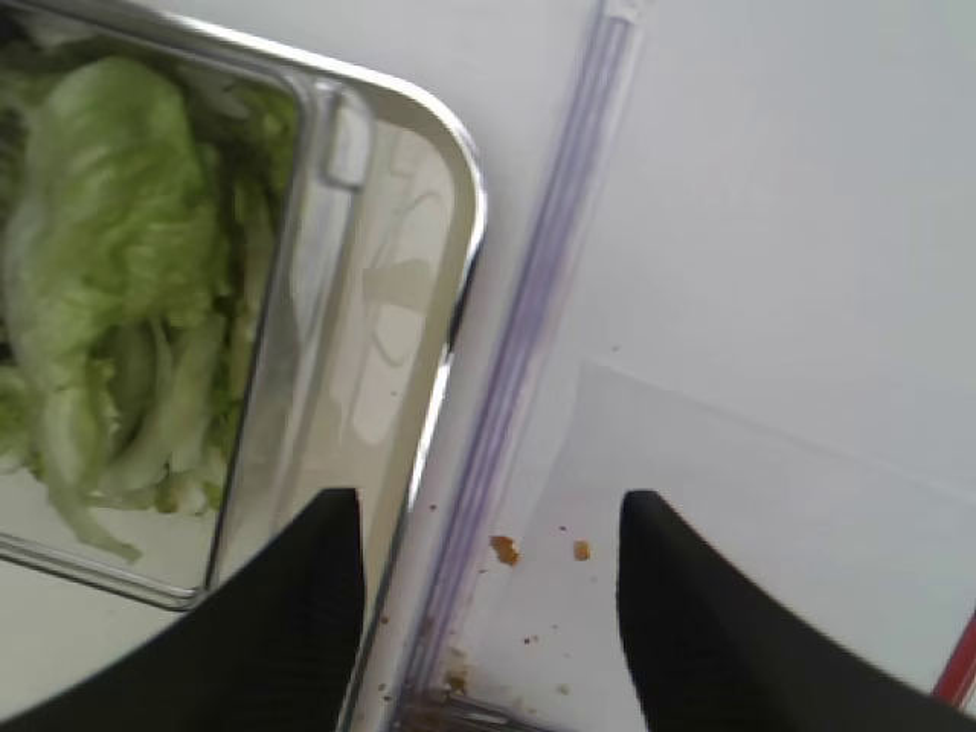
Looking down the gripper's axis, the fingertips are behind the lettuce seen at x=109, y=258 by 7.0 centimeters.
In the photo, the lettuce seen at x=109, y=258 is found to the left of the gripper.
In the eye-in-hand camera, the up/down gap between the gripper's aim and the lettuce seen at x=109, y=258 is 2.9 centimeters up.
